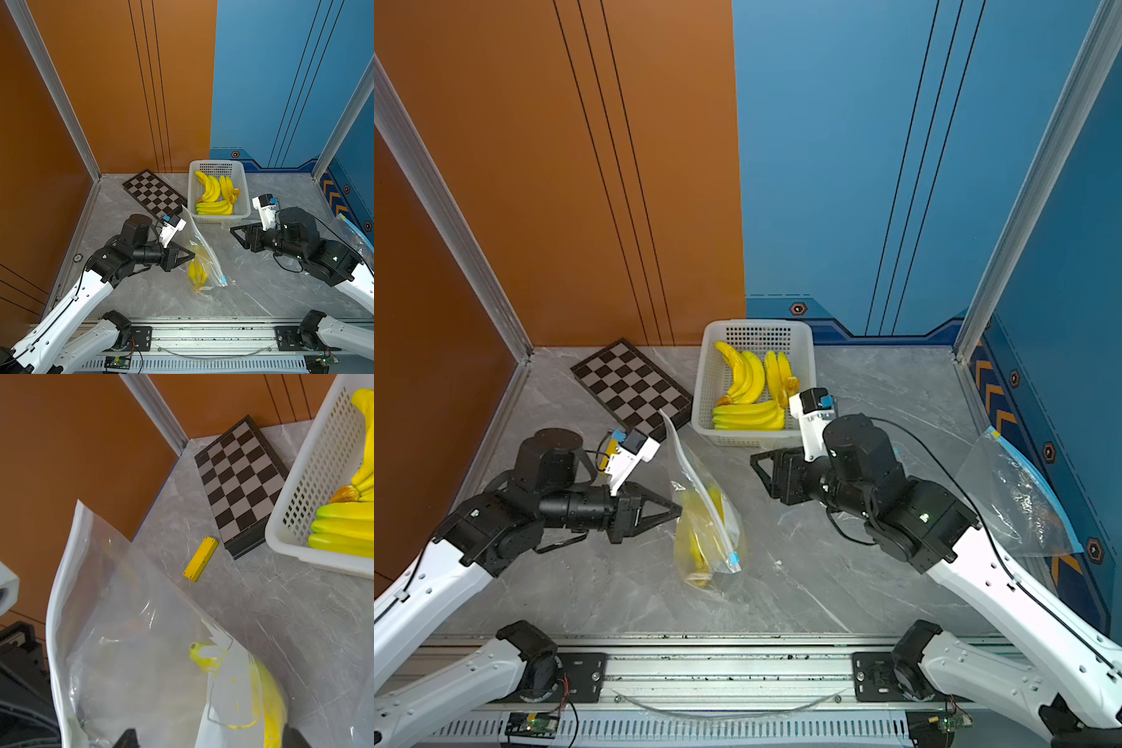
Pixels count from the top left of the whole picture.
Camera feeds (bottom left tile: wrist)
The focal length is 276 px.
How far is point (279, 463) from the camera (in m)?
0.529
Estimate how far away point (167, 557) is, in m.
0.647
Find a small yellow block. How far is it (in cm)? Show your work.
Position in the image: (200, 557)
Opposite edges: (188, 579), (213, 538)
Size in pixels = sqrt((213 - 188)^2 + (579 - 538)^2) = 48 px
Physical size: about 9.4 cm
Distance from the camera = focal length * physical size / size in pixels = 276 * 9.4 / 48 = 54.1 cm
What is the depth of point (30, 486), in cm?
61.2
